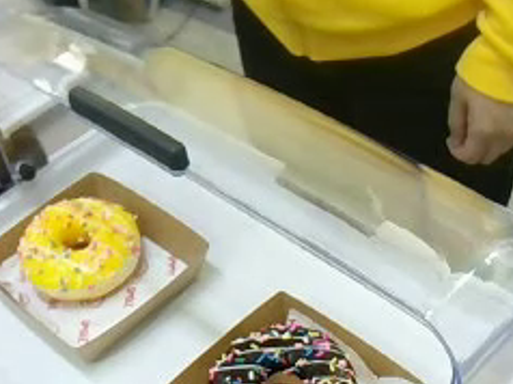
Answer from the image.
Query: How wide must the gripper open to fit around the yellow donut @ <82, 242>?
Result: Approx. 3.4 in
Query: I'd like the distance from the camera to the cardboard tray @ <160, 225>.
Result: Approx. 23.5 in
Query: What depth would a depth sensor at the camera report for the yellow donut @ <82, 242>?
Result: Approx. 23.0 in
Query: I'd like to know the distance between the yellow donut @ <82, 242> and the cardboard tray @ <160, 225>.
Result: Approx. 2.4 in
